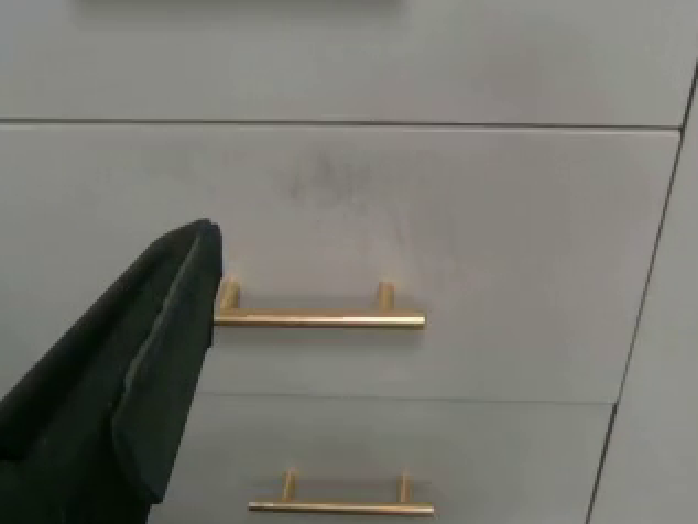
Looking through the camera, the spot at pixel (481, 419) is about 53.2 cm away.
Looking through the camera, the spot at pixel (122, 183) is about 40.4 cm away.
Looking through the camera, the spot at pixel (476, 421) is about 53.5 cm away.
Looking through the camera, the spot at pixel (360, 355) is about 49.0 cm away.
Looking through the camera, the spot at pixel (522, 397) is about 51.0 cm away.
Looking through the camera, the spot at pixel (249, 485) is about 63.6 cm away.
